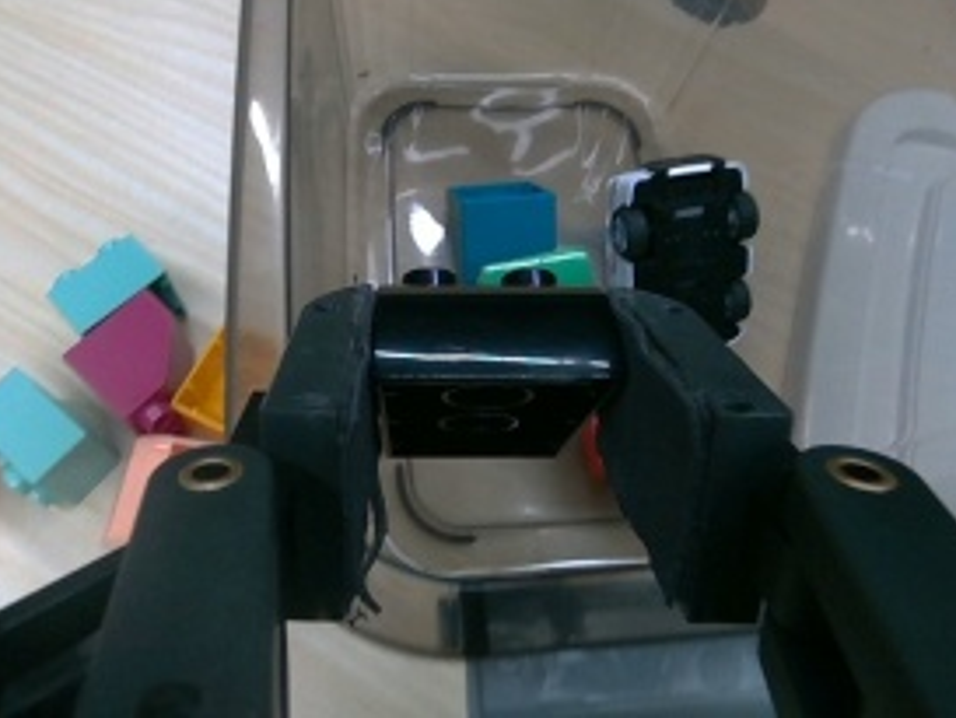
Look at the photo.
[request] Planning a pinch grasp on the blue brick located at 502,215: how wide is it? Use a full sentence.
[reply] Measured across, the blue brick located at 502,215 comes to 3.3 centimeters.
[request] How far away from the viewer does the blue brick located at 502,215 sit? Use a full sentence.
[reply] The blue brick located at 502,215 appears at a camera distance of 24.9 centimeters.
